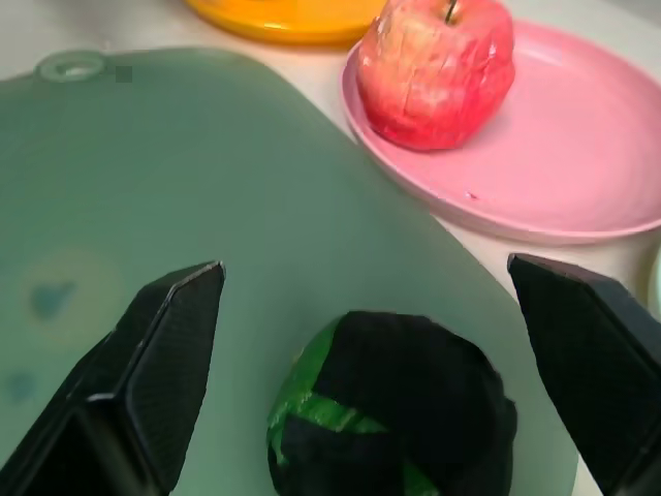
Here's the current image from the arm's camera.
Input: Camera distance of pixel <211, 259>? Use millimeters. Return JSON.
Output: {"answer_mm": 171}
Input: How far does the camera sit from pixel <354, 291>? Use millimeters. Return JSON.
Output: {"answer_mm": 169}
Input: Pixel <275, 264> to pixel <211, 259>, how far? Use millimeters. Return JSON.
Output: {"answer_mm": 27}
Input: What is the distance between the camera and pixel <275, 264>? Use millimeters. Return JSON.
Output: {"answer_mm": 173}
Input: Depth to pixel <241, 477>, please. Use millimeters. Return JSON.
Output: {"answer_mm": 112}
Input: Between pixel <557, 69> and pixel <359, 262>, what's closest to the camera? Return JSON.
Output: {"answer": "pixel <359, 262>"}
Input: So how far away from us is pixel <430, 107> in this picture? Use millimeters. Return JSON.
Output: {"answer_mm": 194}
Input: Next, the distance between pixel <241, 477> and pixel <557, 69>. Use millimeters. Return JSON.
Output: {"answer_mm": 303}
